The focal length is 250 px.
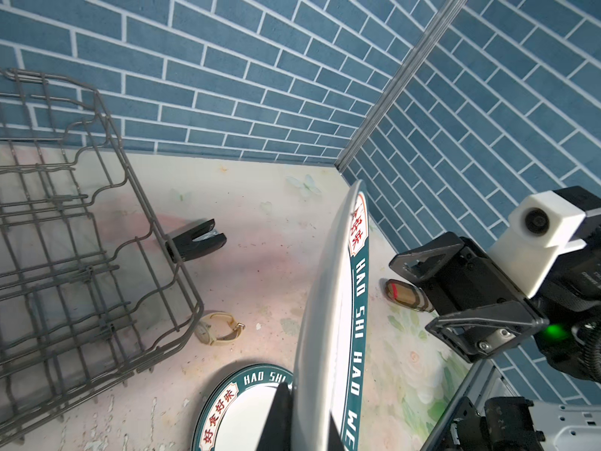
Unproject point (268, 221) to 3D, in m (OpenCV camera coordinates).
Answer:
(-0.074, -0.006, 0.582)

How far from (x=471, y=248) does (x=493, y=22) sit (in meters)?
0.71

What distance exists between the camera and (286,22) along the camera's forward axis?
1.731 ft

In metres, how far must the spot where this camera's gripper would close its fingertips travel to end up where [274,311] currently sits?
0.38

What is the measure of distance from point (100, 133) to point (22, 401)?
1.345ft

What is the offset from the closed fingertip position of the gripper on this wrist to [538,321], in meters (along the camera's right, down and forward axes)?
(0.185, 0.013, 0.100)

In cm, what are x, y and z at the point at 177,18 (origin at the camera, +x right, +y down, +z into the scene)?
(-20.1, -31.5, 43.1)

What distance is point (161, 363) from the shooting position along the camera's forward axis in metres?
0.32

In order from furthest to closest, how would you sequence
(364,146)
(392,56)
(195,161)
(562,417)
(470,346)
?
(364,146) > (392,56) > (195,161) > (562,417) > (470,346)

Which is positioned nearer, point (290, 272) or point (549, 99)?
point (290, 272)

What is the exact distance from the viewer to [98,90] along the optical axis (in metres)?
0.45

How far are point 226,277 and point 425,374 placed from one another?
47.4cm

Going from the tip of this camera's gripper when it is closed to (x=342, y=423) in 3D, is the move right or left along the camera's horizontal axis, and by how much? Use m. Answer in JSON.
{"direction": "right", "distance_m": 0.021}

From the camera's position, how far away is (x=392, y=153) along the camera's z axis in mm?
861

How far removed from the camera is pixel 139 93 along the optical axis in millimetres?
480

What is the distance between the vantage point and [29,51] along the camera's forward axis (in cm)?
37.1

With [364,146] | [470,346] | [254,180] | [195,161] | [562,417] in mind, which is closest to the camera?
[470,346]

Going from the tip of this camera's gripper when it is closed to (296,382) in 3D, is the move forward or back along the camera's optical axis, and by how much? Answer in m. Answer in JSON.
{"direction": "back", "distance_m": 0.019}

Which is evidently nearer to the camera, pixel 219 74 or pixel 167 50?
pixel 167 50

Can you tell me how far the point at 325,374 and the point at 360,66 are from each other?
0.80 metres

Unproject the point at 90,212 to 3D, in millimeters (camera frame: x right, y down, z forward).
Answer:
(-326, -19, 392)

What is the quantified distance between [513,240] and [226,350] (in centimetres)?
37.0

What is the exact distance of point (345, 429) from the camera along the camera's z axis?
0.12 meters

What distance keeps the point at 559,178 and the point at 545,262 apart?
0.57m

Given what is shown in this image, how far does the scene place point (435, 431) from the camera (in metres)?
0.47

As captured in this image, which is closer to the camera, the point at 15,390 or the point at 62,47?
the point at 15,390

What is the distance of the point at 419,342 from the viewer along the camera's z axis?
595 mm
